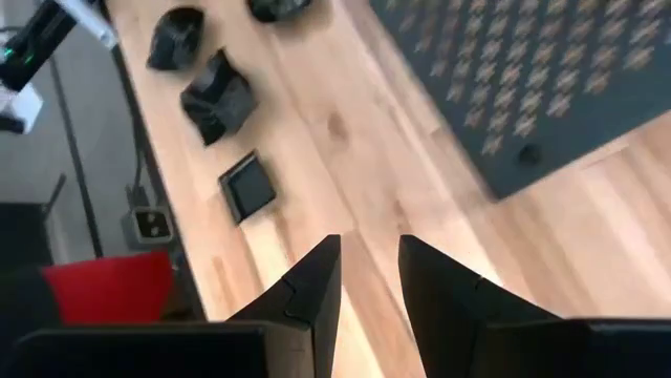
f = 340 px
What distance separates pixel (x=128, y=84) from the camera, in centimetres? Approx. 50.4cm
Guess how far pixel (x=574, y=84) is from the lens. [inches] Approx. 5.8in
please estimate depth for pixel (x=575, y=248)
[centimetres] Approx. 25.6cm
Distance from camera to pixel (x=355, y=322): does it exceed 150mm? Yes
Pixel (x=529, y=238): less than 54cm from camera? Yes
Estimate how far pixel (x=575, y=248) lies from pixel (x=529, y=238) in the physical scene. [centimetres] Approx. 3.1cm
